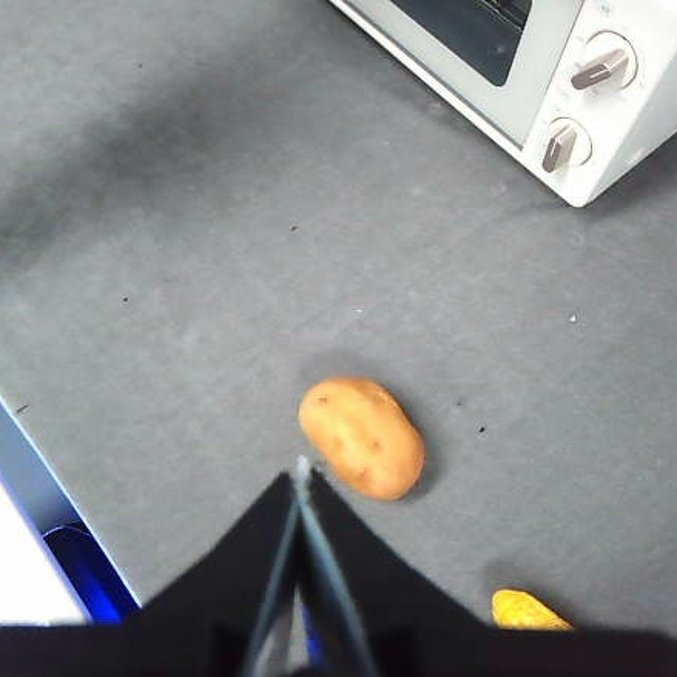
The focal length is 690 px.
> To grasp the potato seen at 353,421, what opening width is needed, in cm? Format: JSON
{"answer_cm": 5.8}
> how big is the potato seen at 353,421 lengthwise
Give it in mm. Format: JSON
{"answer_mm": 88}
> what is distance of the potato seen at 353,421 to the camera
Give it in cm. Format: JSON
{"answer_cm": 44.0}
